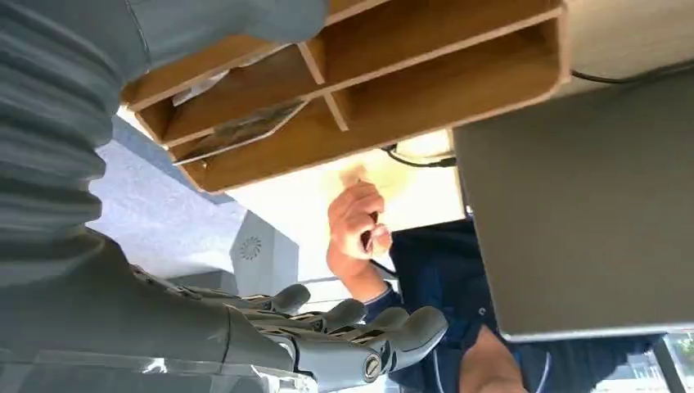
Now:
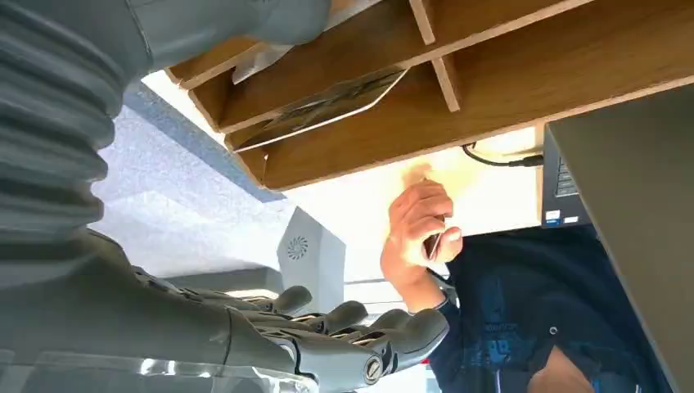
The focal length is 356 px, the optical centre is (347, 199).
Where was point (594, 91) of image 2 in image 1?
[434, 119]
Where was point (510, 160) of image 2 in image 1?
[430, 162]
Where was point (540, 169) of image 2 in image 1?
[456, 169]
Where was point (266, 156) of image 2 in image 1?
[205, 165]
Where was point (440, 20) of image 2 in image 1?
[330, 67]
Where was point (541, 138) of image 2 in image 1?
[452, 142]
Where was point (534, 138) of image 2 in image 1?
[447, 142]
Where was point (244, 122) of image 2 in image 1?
[184, 138]
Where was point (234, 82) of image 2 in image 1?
[174, 104]
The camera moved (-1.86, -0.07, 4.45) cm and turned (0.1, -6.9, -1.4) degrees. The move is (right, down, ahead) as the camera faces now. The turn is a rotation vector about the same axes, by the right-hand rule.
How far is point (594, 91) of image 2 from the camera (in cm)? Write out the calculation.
Match in image 1: (434, 119)
Lens distortion: small
Without the rotation = (434, 119) rotated by (-0.1, 6.9, 1.4) degrees = (483, 119)
Disparity in x = 483 - 594 = -111 px
Pixels from centre = 483 - 347 = 136 px
Depth = (focal length * move right - pixels from centre * move ahead) / disparity = (356 * (-1.86) - 136 * 4.45) / (-111) = (-662.16 - 605.2) / (-111) = -1267.36 / (-111) = 11.4 cm
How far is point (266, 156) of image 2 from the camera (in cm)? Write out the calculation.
Match in image 1: (205, 165)
Lens distortion: small
Without the rotation = (205, 165) rotated by (-0.1, 6.9, 1.4) degrees = (253, 164)
Disparity in x = 253 - 266 = -13 px
Pixels from centre = 253 - 347 = -94 px
Depth = (focal length * move right - pixels from centre * move ahead) / disparity = (356 * (-1.86) - (-94) * 4.45) / (-13) = (-662.16 - (-418.3)) / (-13) = -243.86 / (-13) = 18.8 cm
